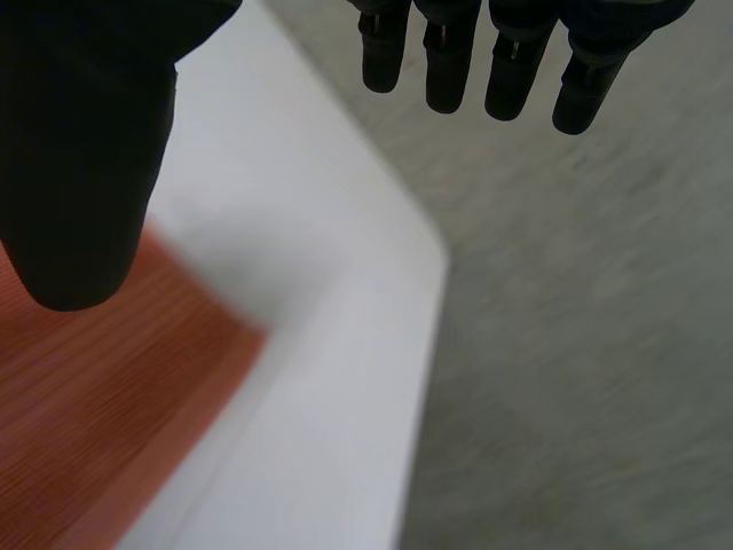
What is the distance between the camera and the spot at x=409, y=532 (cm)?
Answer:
102.5 cm
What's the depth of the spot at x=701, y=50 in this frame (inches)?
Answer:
19.3 in
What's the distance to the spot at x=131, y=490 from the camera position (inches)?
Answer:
7.1 in
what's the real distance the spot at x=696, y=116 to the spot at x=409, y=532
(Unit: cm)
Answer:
96.9 cm
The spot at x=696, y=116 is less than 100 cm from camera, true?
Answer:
Yes
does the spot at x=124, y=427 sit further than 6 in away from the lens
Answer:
Yes
